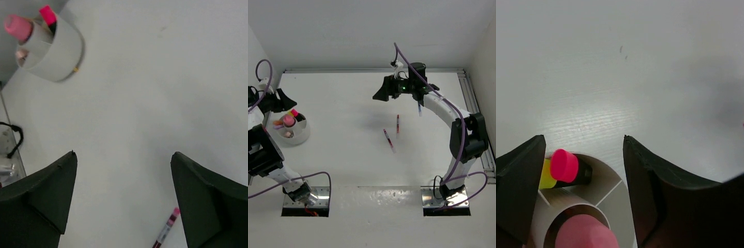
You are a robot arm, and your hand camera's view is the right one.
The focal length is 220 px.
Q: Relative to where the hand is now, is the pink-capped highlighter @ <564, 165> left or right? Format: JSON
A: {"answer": "left"}
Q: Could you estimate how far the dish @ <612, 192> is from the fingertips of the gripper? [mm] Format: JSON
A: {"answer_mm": 105}
